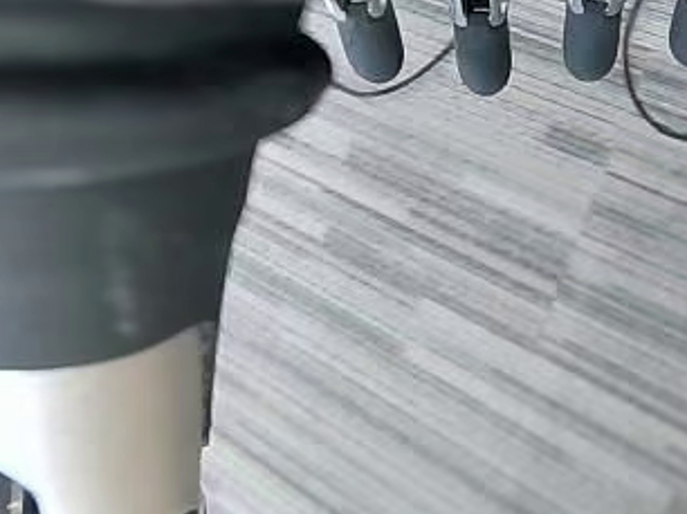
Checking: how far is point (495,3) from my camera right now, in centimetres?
16.9 centimetres.
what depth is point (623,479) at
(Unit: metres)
0.652 metres.
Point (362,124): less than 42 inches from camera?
Yes.
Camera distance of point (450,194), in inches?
28.8 inches.
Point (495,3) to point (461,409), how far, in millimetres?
626 millimetres.
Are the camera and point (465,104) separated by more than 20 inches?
Yes.
